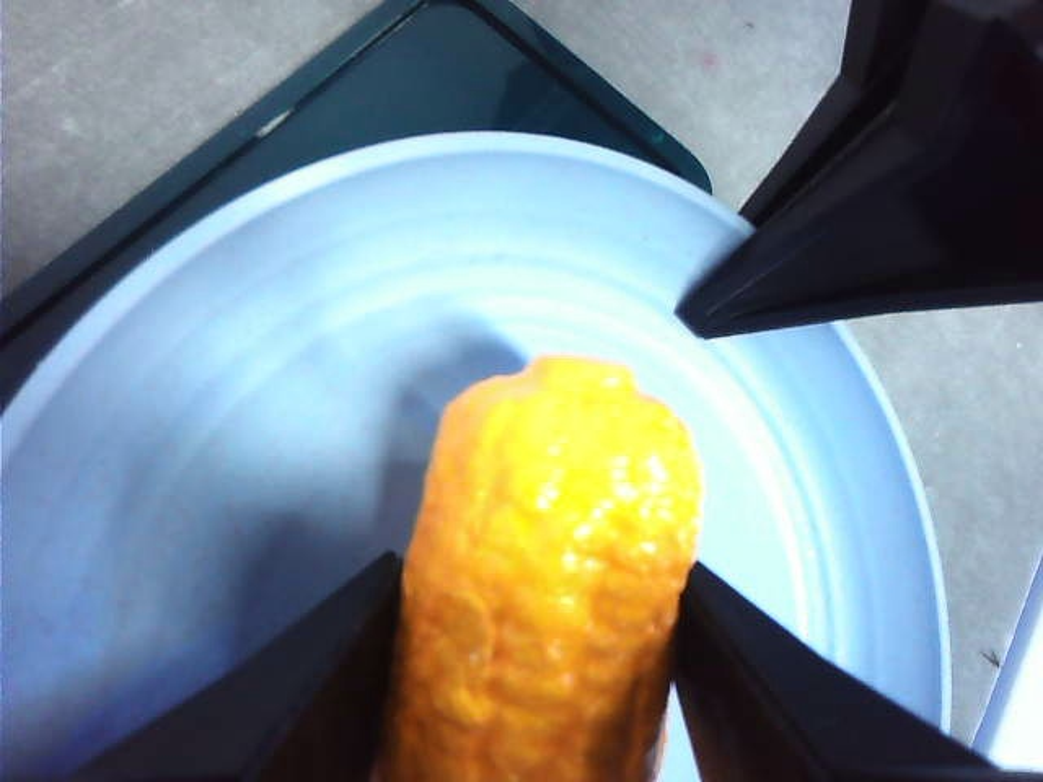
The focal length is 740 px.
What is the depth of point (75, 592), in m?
0.125
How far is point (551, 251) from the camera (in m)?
0.177
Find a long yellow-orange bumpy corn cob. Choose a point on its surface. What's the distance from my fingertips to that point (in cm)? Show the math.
Where the fingertips would meet: pixel (539, 569), depth ≈ 12.3 cm
Long yellow-orange bumpy corn cob: pixel (551, 549), depth ≈ 9.2 cm
Ahead = object depth - fingertip depth = 9.2 - 12.3 = -3.1 cm
Right of the fingertips ≈ 0.1 cm
Down from the fingertips ≈ -1.0 cm
Total distance = sqrt(ahead^2 + right^2 + down^2) = sqrt((-3.1)^2 + 0.1^2 + (-1.0)^2) = 3.3 cm
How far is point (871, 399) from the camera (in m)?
0.187
